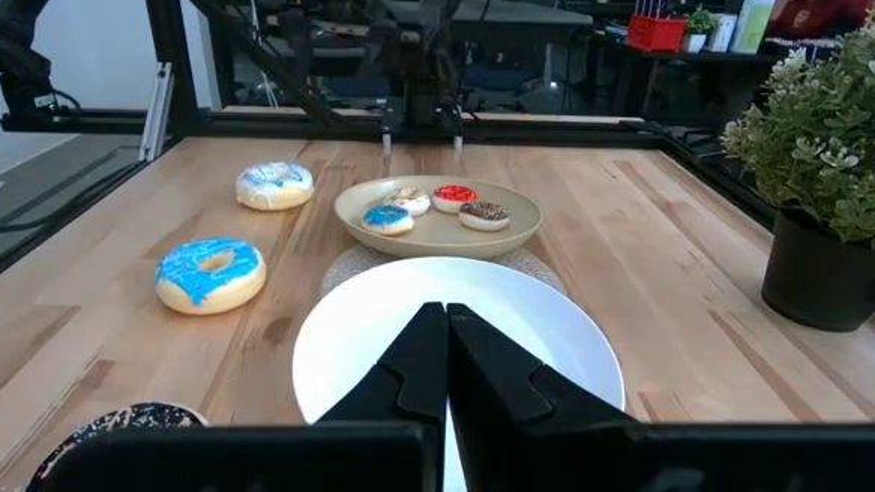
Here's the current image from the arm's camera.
Compute the distance along the gripper's forward axis from the finger tips to the white donut at x=209, y=279. Counting only the direction the gripper points, the white donut at x=209, y=279 is ahead of the jaw tips by 22.9 centimeters.
Compute the distance along the gripper's forward axis from the finger tips to the dark sprinkled donut at x=149, y=414. Counting only the direction the gripper points, the dark sprinkled donut at x=149, y=414 is ahead of the jaw tips by 10.4 centimeters.
Compute the distance along the gripper's forward axis from the finger tips to the beige plate at x=435, y=228. Counting only the direction the gripper points, the beige plate at x=435, y=228 is ahead of the jaw tips by 35.6 centimeters.
Compute the distance along the gripper's forward axis from the finger tips to the potted plant at x=803, y=140. Counting only the direction the gripper points, the potted plant at x=803, y=140 is ahead of the jaw tips by 22.0 centimeters.
Give the two-axis move, ignoring depth, that centers the gripper on the potted plant at x=803, y=140. You point straight at the potted plant at x=803, y=140 after moving 24.7 centimeters to the right and 0.6 centimeters up.
need to line the fingers up with the dark sprinkled donut at x=149, y=414, which way, left or right? The side of the gripper that the dark sprinkled donut at x=149, y=414 is on is the left.
In this camera frame, is the dark sprinkled donut at x=149, y=414 above or below where the gripper is pointing, i.e. should it move up or down? To point right at the dark sprinkled donut at x=149, y=414, the image-frame shift for the gripper is down.
How far left or right should I steer the arm to line up with the white donut at x=209, y=279? The left-right offset of the white donut at x=209, y=279 with respect to the end effector is 15.3 centimeters to the left.
